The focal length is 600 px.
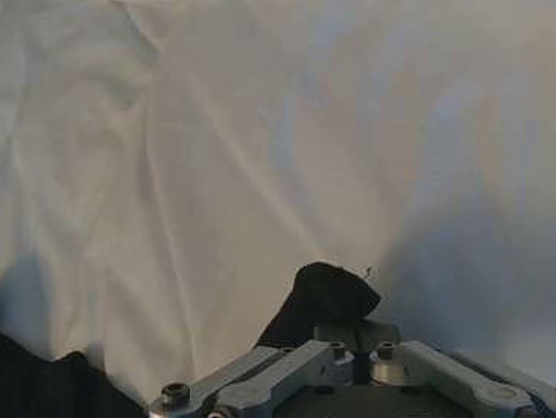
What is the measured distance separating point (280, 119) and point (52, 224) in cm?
31.3

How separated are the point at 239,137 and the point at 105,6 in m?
0.40

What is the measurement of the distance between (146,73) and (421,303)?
36.2 cm

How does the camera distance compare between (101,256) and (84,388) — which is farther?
(101,256)

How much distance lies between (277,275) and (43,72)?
0.52m

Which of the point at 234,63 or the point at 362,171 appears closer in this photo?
the point at 362,171

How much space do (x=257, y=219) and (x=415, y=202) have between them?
0.10m

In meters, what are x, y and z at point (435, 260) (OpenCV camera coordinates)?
(0.064, 0.021, 0.239)

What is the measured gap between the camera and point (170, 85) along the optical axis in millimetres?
426

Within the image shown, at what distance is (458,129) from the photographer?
0.24 metres

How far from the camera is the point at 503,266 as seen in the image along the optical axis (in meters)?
0.21

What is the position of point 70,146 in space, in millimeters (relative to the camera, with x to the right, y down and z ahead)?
(-195, -59, 579)

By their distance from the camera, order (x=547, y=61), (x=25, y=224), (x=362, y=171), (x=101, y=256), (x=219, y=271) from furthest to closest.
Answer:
(x=25, y=224) > (x=101, y=256) > (x=219, y=271) > (x=362, y=171) > (x=547, y=61)

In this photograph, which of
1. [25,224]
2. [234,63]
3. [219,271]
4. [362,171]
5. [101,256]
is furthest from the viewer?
[25,224]

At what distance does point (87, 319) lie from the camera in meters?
0.46

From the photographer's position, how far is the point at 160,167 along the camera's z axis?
0.41 m

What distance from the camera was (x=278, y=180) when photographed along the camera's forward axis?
12.72 inches

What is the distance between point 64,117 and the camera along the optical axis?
23.95 inches

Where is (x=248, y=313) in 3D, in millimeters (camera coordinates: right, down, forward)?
(-15, 55, 316)

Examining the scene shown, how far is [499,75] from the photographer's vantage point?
23.3 centimetres

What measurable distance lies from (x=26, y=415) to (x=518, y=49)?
428 millimetres

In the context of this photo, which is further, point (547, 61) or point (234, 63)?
point (234, 63)

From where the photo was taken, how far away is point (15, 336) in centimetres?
54.9
